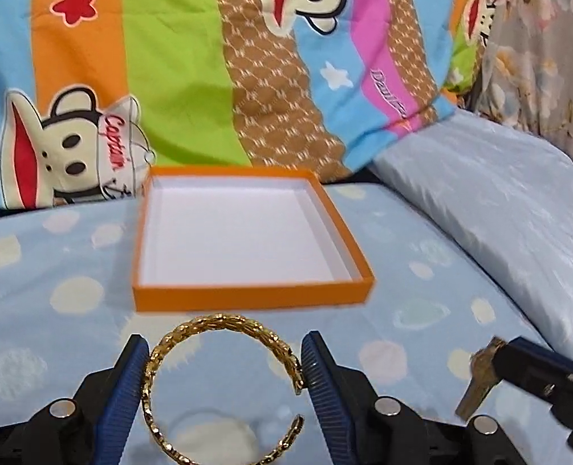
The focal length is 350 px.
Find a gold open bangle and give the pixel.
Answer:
(223, 323)

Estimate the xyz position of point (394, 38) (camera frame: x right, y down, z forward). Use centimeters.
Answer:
(25.8, -42.6, 67.0)

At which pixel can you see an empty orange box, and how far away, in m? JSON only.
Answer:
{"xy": [251, 293], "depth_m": 0.274}

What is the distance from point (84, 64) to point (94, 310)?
0.329m

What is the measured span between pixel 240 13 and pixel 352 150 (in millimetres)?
277

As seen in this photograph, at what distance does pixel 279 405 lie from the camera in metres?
0.218

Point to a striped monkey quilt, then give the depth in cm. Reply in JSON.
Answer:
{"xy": [165, 49], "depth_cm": 42.3}

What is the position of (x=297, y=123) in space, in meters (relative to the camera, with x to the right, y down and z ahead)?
(0.021, -0.163, 0.513)

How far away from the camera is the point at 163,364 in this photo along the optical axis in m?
0.227

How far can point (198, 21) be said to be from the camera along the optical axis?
441mm

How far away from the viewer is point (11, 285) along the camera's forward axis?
243mm

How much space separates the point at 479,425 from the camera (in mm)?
61

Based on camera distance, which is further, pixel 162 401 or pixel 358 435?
pixel 162 401

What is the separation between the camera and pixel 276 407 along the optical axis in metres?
0.217

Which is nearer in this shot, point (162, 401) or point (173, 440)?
point (173, 440)

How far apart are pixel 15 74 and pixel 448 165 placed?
0.655m

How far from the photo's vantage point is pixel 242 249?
34.9cm

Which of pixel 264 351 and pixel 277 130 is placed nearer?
pixel 264 351

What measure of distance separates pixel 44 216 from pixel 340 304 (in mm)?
330

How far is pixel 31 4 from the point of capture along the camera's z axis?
295mm
